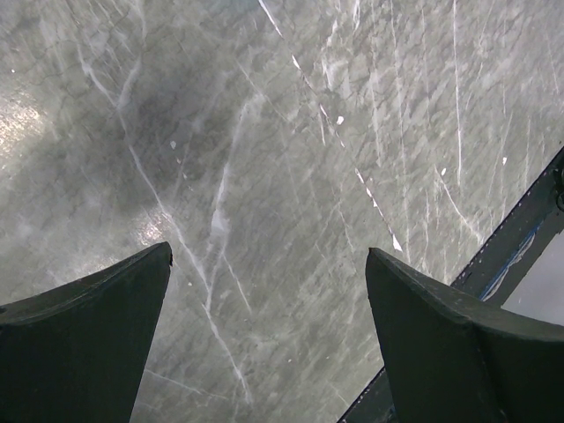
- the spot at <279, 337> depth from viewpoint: 29.3 cm.
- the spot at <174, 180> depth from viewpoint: 21.7 cm.
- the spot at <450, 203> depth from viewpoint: 36.2 cm.
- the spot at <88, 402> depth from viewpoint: 8.8 cm.
